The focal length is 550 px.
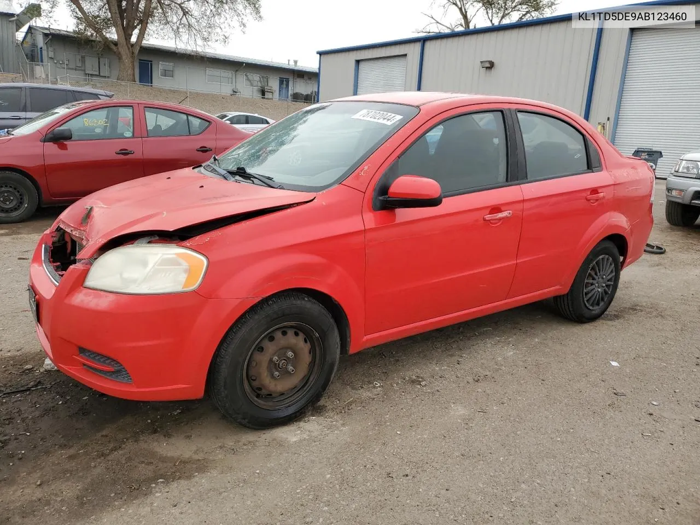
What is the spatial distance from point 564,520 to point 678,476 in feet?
2.31

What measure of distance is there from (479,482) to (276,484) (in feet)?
2.86

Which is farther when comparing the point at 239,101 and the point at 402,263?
the point at 239,101

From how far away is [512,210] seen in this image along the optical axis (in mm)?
3418

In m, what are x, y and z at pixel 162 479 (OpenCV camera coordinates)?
(-0.79, 0.92, 2.34)

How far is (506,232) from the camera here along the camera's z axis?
135 inches

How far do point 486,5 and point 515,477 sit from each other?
34.4 metres

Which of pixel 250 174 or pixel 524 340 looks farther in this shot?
pixel 524 340

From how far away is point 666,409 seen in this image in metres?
3.09

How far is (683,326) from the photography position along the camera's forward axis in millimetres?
4371

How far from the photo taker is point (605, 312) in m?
4.64

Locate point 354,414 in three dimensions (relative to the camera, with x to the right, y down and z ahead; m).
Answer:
(0.02, 0.80, 2.91)

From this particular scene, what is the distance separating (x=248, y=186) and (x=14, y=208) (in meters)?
5.43

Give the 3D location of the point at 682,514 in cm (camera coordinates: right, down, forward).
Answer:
(135, 103, 225)

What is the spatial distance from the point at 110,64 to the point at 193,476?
3860cm

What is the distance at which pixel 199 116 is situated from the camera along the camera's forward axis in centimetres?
779

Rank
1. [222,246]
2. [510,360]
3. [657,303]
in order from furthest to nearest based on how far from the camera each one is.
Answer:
[657,303]
[510,360]
[222,246]

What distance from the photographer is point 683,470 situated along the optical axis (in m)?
2.54

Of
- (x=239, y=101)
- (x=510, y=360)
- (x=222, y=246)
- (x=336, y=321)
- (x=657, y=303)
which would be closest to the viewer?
(x=222, y=246)

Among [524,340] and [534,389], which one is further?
[524,340]

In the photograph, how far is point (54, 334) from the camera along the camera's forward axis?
2.45 m

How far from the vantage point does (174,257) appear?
2352 mm

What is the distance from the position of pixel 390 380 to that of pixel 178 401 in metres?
1.21
